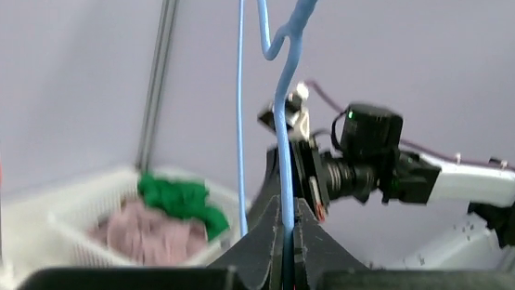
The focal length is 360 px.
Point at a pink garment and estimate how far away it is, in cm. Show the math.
Position in the image: (139, 231)
Edge pixels: (108, 220), (196, 252)
Size in the image = √((196 - 108)² + (252 - 220)²) = 94 px
Physical size ≈ 15.5 cm
Distance = focal length · physical size / size in the image = 360 · 15.5 / 94 = 59.4 cm
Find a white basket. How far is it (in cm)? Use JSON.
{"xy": [70, 220], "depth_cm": 64.1}
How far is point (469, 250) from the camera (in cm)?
59.7
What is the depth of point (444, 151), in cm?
83.5
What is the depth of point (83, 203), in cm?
66.5
